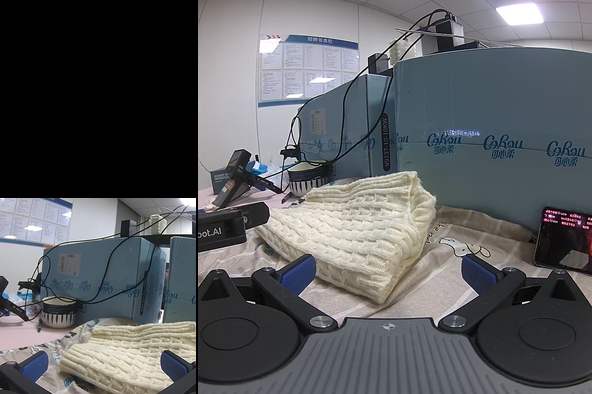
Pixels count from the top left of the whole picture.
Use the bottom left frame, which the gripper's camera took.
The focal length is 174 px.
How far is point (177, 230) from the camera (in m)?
3.444
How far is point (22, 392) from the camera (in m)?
0.066
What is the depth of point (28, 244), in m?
1.915
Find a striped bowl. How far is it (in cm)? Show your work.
Position in the image: (59, 315)
Opposite edges: (41, 312), (75, 313)
Apparent span = √((75 − 41)² + (313 − 312)²) = 34 px
Physical span ≈ 10.4 cm
Depth = focal length × physical span ÷ apparent span = 174 × 10.4 ÷ 34 = 53.2 cm
